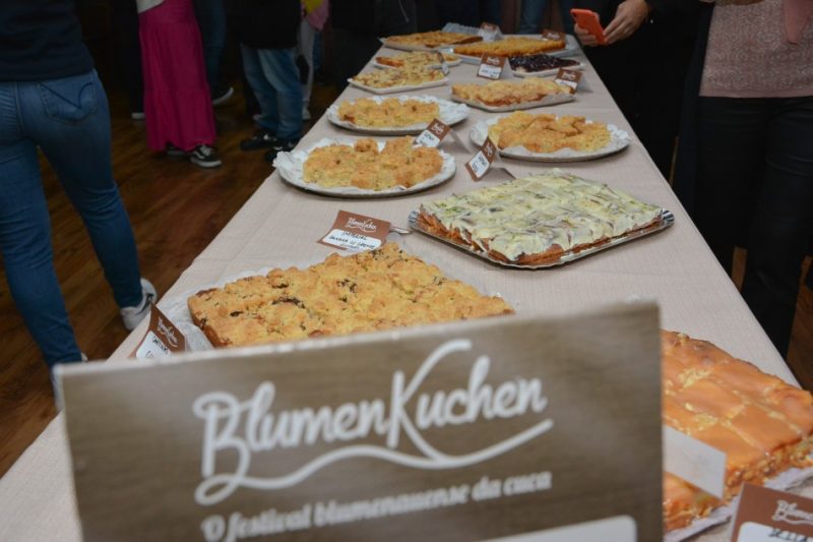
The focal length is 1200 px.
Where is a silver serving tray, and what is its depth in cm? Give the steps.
Pixel: (567, 255)
Edge pixels: (413, 229), (673, 223)
Apparent span = √((673 - 413)² + (229 - 223)²) = 260 px
Actual span ≈ 44.1 cm
Depth = focal length · actual span / apparent span = 1200 · 44.1 / 260 = 203.5 cm
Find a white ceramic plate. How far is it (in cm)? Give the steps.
Pixel: (298, 162)
Edge pixels: (273, 166), (450, 178)
Apparent span = √((450 - 273)² + (178 - 166)²) = 177 px
Actual span ≈ 34.3 cm
Depth = focal length · actual span / apparent span = 1200 · 34.3 / 177 = 232.5 cm
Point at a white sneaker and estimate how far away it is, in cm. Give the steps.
Pixel: (141, 308)
Edge pixels: (126, 327), (151, 283)
Apparent span = √((151 - 126)² + (327 - 283)²) = 51 px
Actual span ≈ 13.5 cm
Depth = focal length · actual span / apparent span = 1200 · 13.5 / 51 = 317.6 cm
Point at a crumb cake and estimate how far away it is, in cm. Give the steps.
Pixel: (337, 301)
Edge pixels: (191, 313), (499, 298)
Apparent span = √((499 - 191)² + (313 - 298)²) = 308 px
Actual span ≈ 44.7 cm
Depth = focal length · actual span / apparent span = 1200 · 44.7 / 308 = 174.2 cm
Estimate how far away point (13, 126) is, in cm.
239.5
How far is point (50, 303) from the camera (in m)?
2.610
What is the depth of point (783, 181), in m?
2.415
